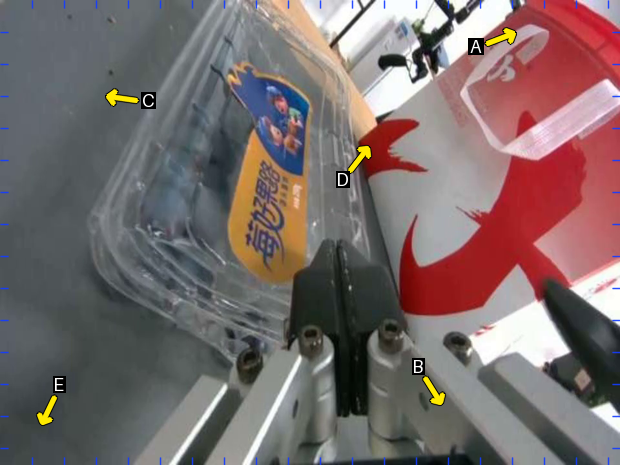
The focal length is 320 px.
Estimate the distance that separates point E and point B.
roughly 104 millimeters

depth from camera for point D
It's roughly 504 millimeters from the lens.

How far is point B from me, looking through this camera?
Estimated at 74 millimeters.

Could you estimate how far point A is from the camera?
It's 368 millimeters away.

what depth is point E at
Maybe 84 millimeters.

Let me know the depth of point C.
Roughly 142 millimeters.

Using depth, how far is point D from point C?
approx 413 millimeters

